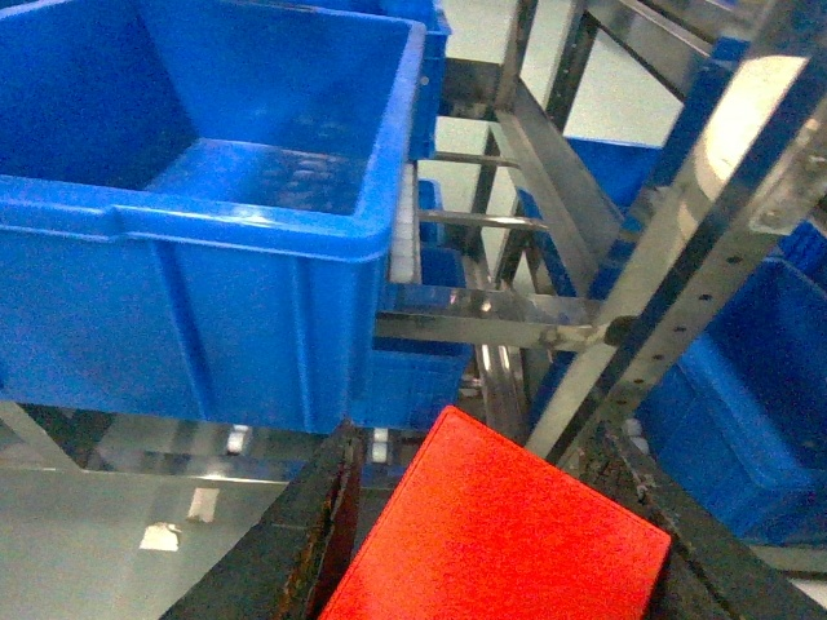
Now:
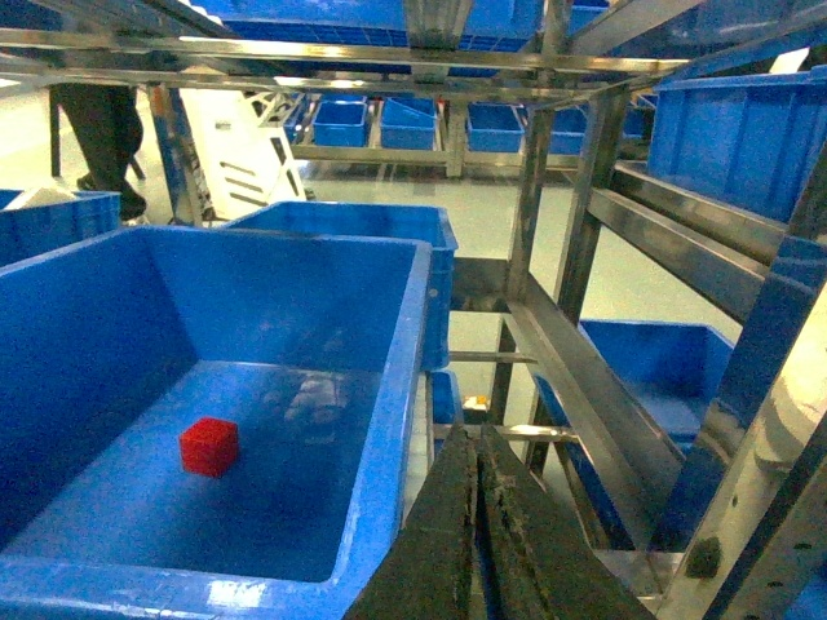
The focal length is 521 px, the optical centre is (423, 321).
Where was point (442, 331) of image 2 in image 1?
[431, 121]
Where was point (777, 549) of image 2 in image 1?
[687, 302]
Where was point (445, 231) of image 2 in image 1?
[439, 19]
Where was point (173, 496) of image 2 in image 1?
hidden
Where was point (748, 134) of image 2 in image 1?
out of view
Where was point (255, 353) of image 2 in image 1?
[252, 132]
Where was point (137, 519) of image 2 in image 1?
hidden
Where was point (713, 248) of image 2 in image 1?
[696, 43]
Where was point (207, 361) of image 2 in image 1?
[207, 138]
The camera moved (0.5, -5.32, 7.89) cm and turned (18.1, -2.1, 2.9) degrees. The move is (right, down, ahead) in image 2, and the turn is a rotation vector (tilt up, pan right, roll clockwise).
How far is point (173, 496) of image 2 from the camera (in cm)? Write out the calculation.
Match in image 1: hidden, so can't triangulate
Estimated depth ≈ 43.4 cm
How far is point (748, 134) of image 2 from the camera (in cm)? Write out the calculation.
Match in image 1: out of view, so can't triangulate
Estimated depth ≈ 69.7 cm
